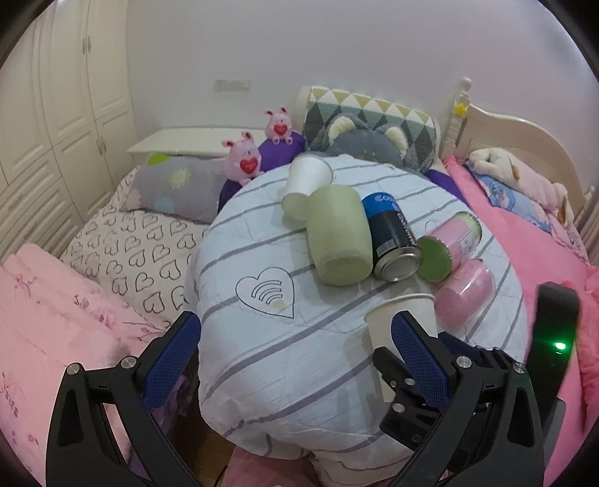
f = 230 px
Operator: Is the table at (262, 356) set back farther from the camera than the blue-black can at (393, 238)?
A: Yes
B: No
Robot: B
Operator: Is the spot at (370, 373) set back farther from the camera than the spot at (241, 127)?
A: No
B: Yes
Robot: A
Operator: Is the pale green cup at (339, 234) set back farther from the camera than the spot at (103, 163)?
A: No
B: Yes
Robot: A
Operator: Is the spot at (306, 357) set back farther from the camera than the spot at (309, 151)?
A: No
B: Yes
Robot: A
Operator: Is the spot at (243, 143) set back farther from the camera than the spot at (481, 265)?
A: No
B: Yes
Robot: B
